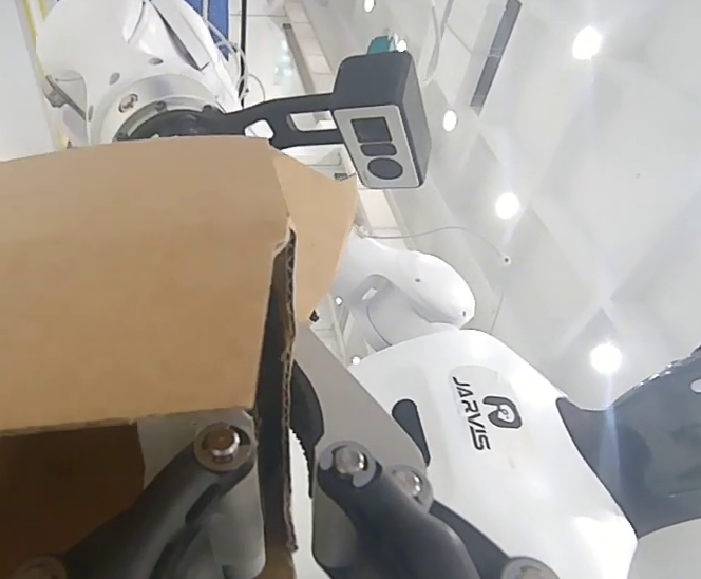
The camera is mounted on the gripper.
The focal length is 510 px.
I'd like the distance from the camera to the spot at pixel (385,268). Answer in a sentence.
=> Looking through the camera, the spot at pixel (385,268) is about 0.65 m away.
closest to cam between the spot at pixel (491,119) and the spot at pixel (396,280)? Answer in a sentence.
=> In the depth comparison of the spot at pixel (491,119) and the spot at pixel (396,280), the closer one is the spot at pixel (396,280).
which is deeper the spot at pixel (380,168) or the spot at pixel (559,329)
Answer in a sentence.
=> Out of the spot at pixel (380,168) and the spot at pixel (559,329), the one further from the camera is the spot at pixel (559,329).
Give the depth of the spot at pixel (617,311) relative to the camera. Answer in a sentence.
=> Measured from the camera, the spot at pixel (617,311) is 4.89 m away.
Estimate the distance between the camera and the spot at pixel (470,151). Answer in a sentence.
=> Seen from the camera, the spot at pixel (470,151) lies at a depth of 6.23 m.
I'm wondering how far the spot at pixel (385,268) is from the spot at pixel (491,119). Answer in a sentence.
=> The spot at pixel (491,119) and the spot at pixel (385,268) are 5.79 m apart.
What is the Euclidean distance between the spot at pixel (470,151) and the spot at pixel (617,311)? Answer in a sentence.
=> The spot at pixel (617,311) lies at a distance from the spot at pixel (470,151) of about 2.47 m.
